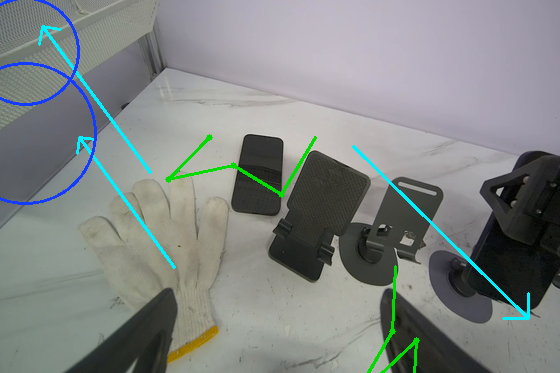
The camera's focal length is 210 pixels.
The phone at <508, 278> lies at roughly 0.229 m from the camera.
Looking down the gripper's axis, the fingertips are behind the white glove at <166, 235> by 0.145 m.
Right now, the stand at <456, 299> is 0.310 m from the gripper tips.
